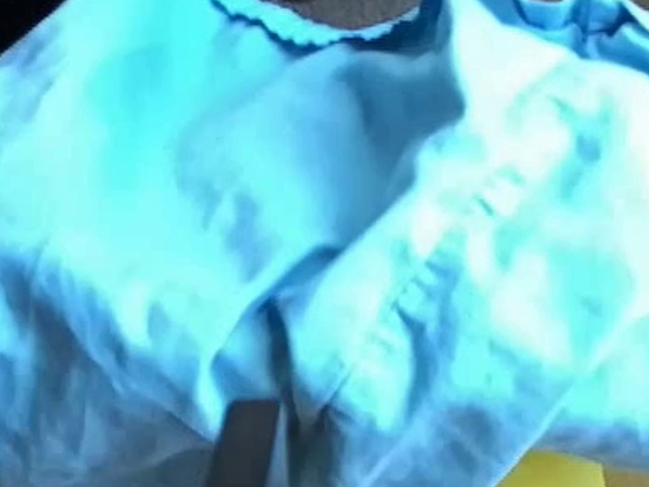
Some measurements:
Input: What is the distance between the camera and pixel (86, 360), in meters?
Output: Around 0.320 m.
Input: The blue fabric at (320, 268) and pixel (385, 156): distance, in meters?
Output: Around 0.039 m, point to point.
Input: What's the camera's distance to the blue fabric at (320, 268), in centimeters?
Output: 33.1 cm or so.
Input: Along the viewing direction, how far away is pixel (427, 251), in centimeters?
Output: It's 30.7 cm away.
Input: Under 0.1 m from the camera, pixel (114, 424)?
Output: No.
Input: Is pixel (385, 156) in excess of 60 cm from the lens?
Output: No.
